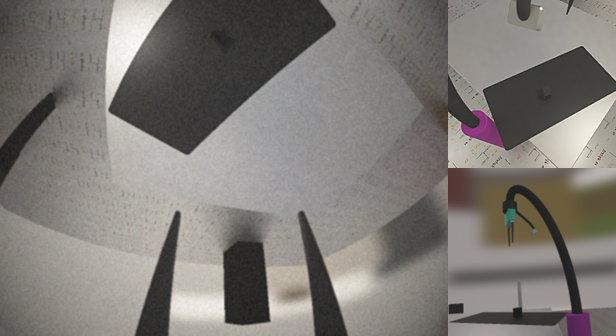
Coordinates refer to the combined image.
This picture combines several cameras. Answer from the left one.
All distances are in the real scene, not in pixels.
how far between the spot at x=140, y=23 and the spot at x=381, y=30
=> 53.2 inches
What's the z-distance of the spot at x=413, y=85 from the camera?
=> 37.5 inches
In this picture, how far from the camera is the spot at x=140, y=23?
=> 10.8 inches
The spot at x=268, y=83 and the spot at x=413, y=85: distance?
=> 63.8 inches
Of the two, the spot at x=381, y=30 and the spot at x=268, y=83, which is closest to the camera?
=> the spot at x=268, y=83
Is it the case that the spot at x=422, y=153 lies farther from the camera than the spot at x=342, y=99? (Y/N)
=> Y
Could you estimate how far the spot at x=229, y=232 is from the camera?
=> 107.5 inches
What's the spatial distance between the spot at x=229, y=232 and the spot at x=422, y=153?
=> 113.2 inches
